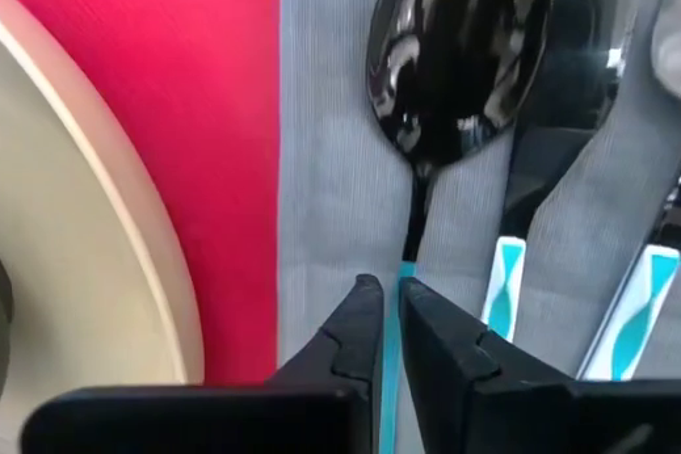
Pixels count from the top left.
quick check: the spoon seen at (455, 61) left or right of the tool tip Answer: Right
